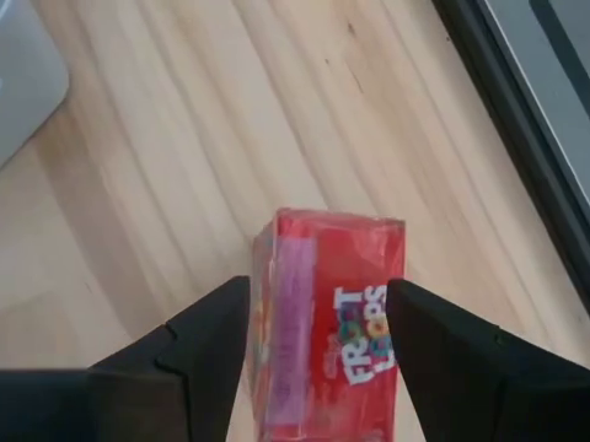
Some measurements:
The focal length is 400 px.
> Is the red cereal carton located at (330, 319) more remote from the camera than the point at (262, 89)?
No
> Give me the depth of the point at (14, 58). Report lengths in cm.
Around 17 centimetres
> depth from camera for the point at (354, 230)
Report lengths in cm.
Around 12 centimetres
> Nearer to camera: the point at (456, 120), or the point at (473, 362)?
The point at (473, 362)
> the depth at the point at (300, 127)? Report lengths in cm.
Around 25 centimetres
> Give me the range from the camera to the point at (418, 39). Report lengths in cm.
Around 28 centimetres
